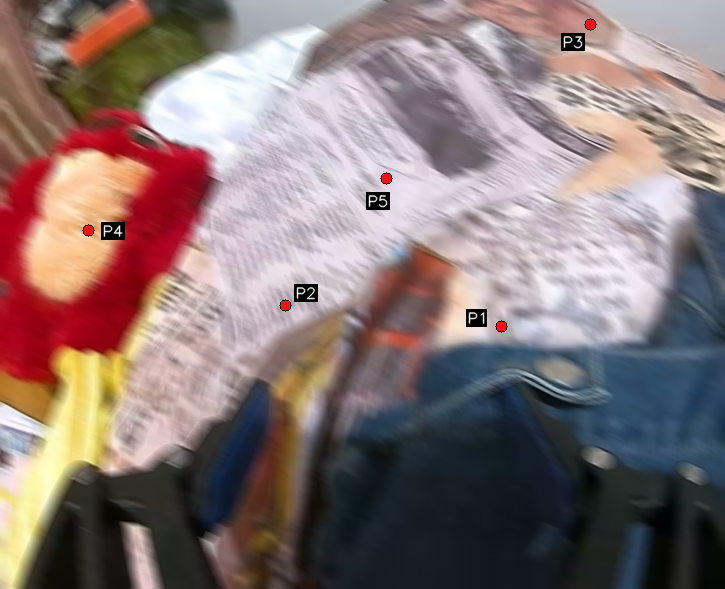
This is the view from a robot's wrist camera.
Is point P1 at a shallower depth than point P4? yes
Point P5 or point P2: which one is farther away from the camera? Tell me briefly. For point P5 versus point P2, the deeper object is point P5.
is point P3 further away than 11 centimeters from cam yes
